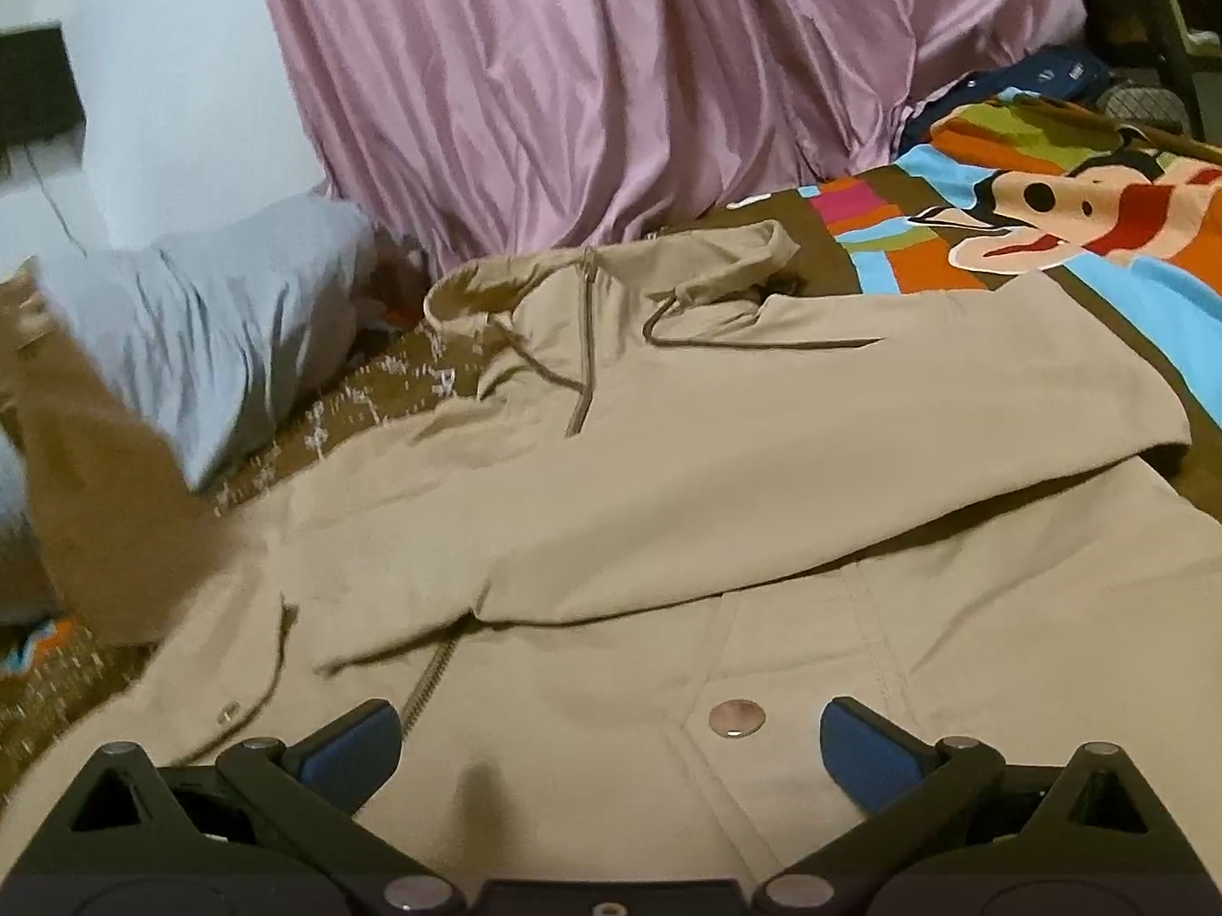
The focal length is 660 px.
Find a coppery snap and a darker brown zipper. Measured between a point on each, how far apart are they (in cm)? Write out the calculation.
Coppery snap: pixel (737, 717), depth ~ 16.8 cm
Darker brown zipper: pixel (581, 382), depth ~ 42.8 cm
Gap in the image plane ~ 16.5 cm
Depth gap = 42.8 - 16.8 = 26.0 cm
Total distance = sqrt(gap in the image plane**2 + depth gap**2) = sqrt(16.5**2 + 26.0**2) = 30.8 cm
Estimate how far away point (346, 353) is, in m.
0.98
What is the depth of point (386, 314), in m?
1.22
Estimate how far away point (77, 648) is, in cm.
50.1
